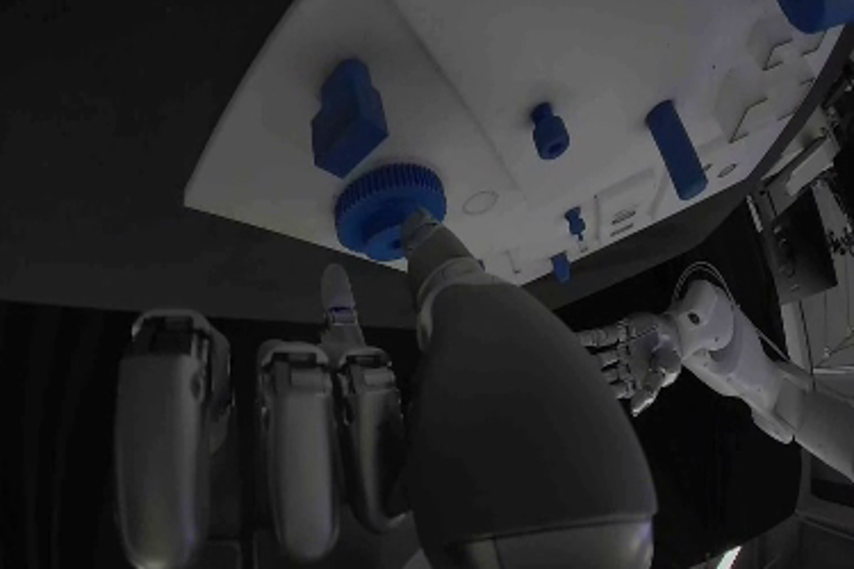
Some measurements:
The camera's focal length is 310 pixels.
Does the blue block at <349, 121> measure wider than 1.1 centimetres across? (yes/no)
Yes
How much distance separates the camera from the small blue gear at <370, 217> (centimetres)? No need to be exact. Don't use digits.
Fifteen centimetres
